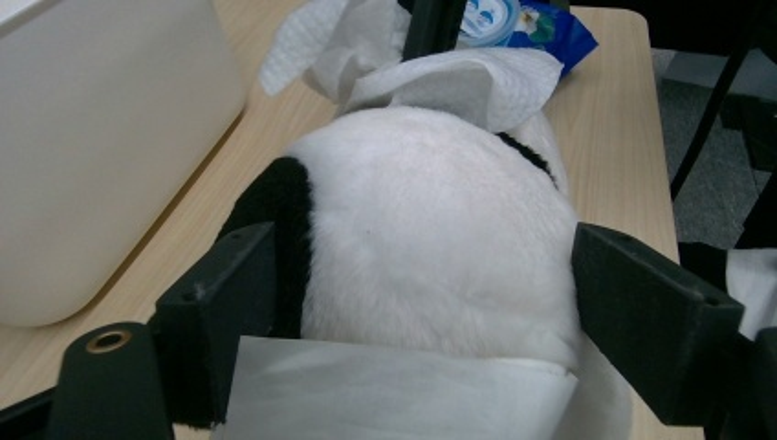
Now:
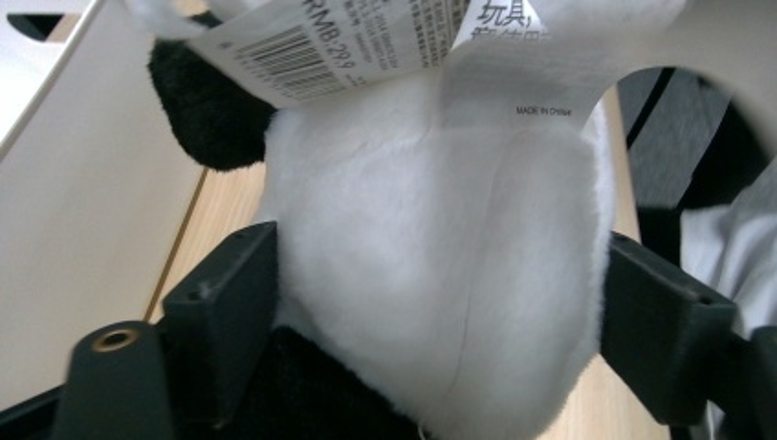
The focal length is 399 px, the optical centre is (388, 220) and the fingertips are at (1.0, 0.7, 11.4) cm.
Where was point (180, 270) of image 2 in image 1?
[194, 199]
